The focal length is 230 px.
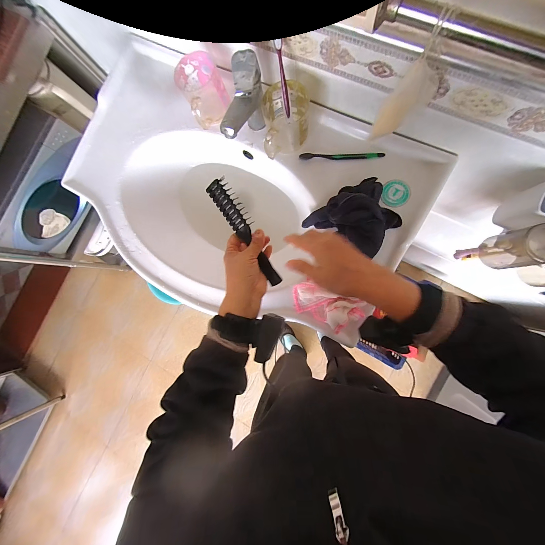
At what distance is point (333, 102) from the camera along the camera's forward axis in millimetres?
450

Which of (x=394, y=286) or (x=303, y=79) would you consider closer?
(x=394, y=286)

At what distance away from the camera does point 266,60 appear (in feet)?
1.460

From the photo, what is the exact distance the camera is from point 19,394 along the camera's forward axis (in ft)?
4.977

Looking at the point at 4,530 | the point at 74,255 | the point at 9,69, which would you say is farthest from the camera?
the point at 4,530

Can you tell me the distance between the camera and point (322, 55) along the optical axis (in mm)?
377

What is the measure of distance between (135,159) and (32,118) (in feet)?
1.772

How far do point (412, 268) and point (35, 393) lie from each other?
2.521 metres

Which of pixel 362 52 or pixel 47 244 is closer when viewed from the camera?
pixel 362 52

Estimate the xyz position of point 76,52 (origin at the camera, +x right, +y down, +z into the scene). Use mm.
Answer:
(-645, -725, 754)

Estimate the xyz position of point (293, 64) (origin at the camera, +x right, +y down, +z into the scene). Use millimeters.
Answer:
(38, -383, 423)

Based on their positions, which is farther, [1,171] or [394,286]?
[1,171]

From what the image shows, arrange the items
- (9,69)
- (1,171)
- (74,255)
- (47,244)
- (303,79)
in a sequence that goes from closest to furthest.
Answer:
(303,79) → (9,69) → (1,171) → (47,244) → (74,255)

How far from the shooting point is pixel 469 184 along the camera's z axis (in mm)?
487

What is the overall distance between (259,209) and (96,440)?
1850mm

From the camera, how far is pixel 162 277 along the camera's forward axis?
528 millimetres

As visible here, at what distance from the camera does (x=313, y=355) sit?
1271mm

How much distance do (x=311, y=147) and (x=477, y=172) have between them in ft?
1.106

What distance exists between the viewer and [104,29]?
76.9 cm

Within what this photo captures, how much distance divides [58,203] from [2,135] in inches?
10.72

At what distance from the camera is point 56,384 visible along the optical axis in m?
1.532

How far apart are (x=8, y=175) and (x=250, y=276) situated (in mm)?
990

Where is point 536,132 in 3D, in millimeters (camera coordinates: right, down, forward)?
(374, -198, 325)
